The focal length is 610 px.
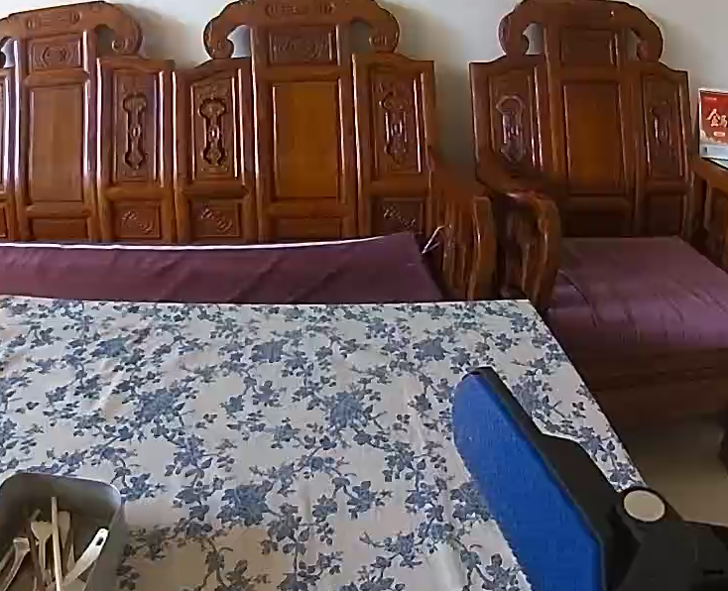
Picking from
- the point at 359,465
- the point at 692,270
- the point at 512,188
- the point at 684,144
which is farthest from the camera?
the point at 684,144

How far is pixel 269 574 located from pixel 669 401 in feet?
3.163

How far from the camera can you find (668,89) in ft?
5.162

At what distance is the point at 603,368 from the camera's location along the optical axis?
1.115 metres

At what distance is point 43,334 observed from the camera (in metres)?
0.848

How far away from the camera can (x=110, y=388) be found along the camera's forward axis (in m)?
0.745

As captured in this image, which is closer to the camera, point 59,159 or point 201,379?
point 201,379

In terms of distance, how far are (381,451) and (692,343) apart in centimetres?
78.4

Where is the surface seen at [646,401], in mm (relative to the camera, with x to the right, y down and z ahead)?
(582, 225, 1140)

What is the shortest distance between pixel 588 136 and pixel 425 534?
1344mm

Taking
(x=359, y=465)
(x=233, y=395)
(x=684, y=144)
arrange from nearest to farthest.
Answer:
(x=359, y=465), (x=233, y=395), (x=684, y=144)

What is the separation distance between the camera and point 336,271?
4.596 feet

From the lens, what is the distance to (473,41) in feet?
5.145

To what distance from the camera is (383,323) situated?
945 mm

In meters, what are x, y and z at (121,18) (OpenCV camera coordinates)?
(-0.641, -0.756, 1.447)

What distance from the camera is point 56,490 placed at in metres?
0.513

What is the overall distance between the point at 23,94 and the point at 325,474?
146.8 centimetres

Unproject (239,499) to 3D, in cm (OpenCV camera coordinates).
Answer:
(-11.6, 20.8, 58.7)

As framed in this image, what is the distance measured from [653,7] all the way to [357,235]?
113.5 cm

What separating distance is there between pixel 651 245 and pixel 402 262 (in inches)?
27.88

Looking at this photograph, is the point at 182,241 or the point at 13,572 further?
the point at 182,241

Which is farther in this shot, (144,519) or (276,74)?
(276,74)

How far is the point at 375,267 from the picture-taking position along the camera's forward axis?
4.648 feet
